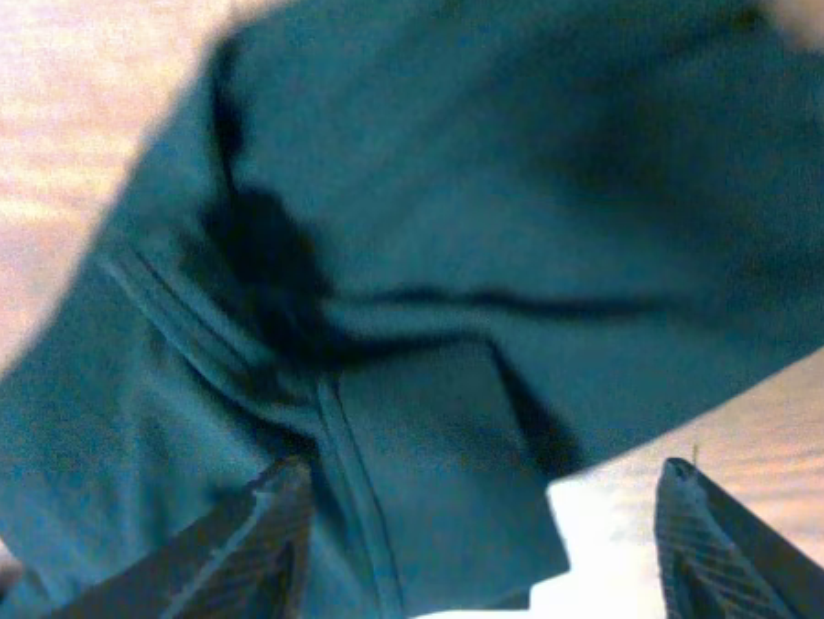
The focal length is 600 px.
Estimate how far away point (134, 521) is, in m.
0.232
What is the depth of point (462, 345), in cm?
24.9
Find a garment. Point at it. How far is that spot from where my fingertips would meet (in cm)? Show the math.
Where the fingertips would meet: pixel (484, 505), depth: about 9.5 cm
Garment: pixel (500, 217), depth: about 25.4 cm
Ahead = object depth - fingertip depth = 25.4 - 9.5 = 15.9 cm
Right of the fingertips: about 0.7 cm
Down from the fingertips: about -6.5 cm
Straight-line distance = sqrt(ahead^2 + right^2 + down^2) = sqrt(15.9^2 + 0.7^2 + (-6.5)^2) = 17.2 cm
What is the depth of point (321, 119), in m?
0.260
